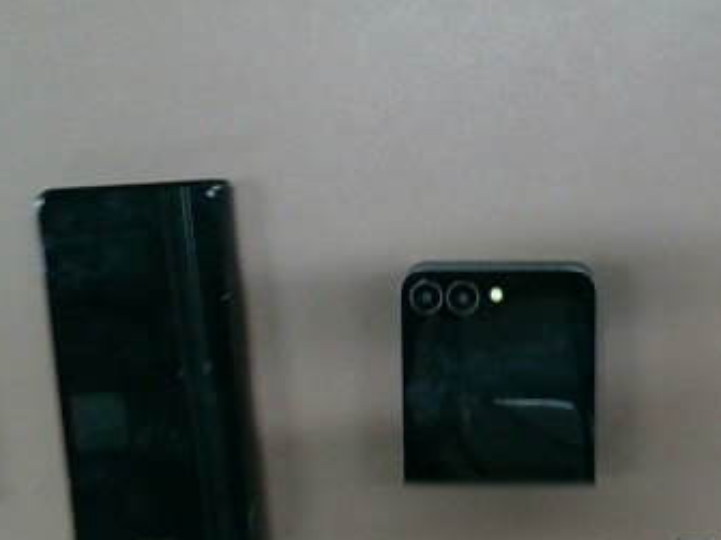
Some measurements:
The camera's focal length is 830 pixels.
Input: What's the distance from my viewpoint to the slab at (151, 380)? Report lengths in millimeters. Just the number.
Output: 311
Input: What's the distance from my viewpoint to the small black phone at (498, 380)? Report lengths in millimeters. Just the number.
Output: 301
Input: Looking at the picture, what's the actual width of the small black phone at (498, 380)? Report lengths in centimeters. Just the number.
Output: 7.0
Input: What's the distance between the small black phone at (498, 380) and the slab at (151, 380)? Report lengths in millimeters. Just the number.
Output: 130
